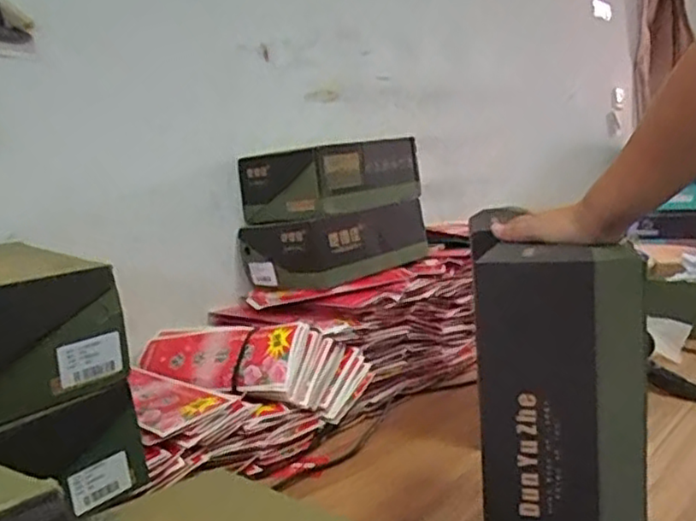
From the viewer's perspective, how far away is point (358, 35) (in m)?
1.624

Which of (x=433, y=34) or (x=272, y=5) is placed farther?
(x=433, y=34)

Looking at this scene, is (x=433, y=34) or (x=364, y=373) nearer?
(x=364, y=373)

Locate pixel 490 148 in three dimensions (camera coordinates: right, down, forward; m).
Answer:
(0.463, -0.366, 2.168)

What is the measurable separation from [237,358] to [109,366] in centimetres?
34.0

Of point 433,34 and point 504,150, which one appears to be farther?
point 504,150

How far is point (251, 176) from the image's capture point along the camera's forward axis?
128.4cm

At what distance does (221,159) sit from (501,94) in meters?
1.265

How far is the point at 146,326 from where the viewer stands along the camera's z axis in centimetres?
118.7

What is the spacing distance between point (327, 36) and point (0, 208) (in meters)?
0.828

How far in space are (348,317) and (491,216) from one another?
0.295m

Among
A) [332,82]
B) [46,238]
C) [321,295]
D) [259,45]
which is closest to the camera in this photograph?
[46,238]

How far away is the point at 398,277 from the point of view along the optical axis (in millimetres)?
1256

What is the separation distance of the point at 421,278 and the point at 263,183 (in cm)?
35.3

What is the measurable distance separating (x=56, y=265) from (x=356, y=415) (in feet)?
1.900

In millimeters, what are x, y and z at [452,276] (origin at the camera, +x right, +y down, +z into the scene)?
(210, 32, 1336)

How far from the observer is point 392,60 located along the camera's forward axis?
1602 mm

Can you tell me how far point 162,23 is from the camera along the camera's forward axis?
1.126 meters

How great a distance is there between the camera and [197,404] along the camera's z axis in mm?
910

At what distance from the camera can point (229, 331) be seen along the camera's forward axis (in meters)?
1.106

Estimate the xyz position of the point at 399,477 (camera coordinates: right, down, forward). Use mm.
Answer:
(72, 300, 921)

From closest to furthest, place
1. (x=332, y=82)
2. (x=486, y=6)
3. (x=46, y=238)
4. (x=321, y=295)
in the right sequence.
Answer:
(x=46, y=238), (x=321, y=295), (x=332, y=82), (x=486, y=6)

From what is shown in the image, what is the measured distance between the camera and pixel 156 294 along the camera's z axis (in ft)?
3.911
